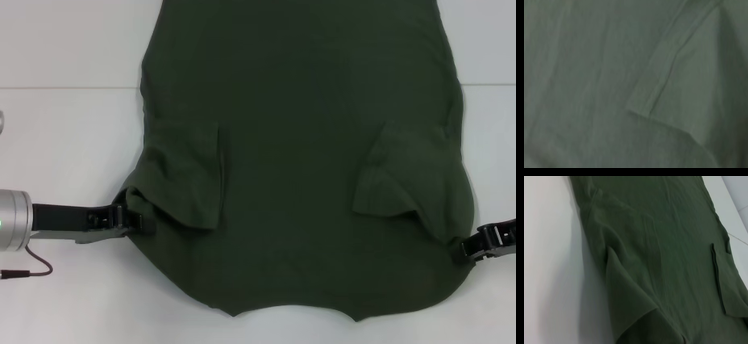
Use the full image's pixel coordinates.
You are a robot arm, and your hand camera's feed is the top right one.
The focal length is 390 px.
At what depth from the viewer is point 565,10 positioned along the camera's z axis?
0.336 metres

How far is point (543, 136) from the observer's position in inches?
11.86

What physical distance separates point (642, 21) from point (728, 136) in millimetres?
114

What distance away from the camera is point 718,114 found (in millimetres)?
233

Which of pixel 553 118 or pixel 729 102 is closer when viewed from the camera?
pixel 729 102

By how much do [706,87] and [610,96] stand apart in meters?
0.076

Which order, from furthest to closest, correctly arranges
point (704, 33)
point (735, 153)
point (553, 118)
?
point (553, 118) → point (704, 33) → point (735, 153)

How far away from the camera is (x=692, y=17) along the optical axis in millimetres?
268

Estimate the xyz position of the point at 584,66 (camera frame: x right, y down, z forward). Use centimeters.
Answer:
(-3.9, -1.3, 30.6)

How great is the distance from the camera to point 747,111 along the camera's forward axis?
0.226m

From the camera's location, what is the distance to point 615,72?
0.290 meters

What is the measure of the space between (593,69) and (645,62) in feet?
0.151

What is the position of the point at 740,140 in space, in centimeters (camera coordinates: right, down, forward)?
(6.1, 3.3, 22.2)

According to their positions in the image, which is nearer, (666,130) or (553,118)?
(666,130)

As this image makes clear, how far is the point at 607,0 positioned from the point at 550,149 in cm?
12.5

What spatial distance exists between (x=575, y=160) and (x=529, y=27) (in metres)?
0.134

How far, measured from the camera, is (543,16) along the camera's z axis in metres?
0.346

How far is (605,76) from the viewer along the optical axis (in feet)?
0.963

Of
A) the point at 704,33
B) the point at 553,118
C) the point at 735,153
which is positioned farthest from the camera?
the point at 553,118

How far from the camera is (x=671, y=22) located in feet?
0.905

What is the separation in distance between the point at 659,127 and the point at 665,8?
8.8 cm

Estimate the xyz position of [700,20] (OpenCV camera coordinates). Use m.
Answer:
(0.043, -0.042, 0.263)

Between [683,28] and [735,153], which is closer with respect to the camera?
[735,153]
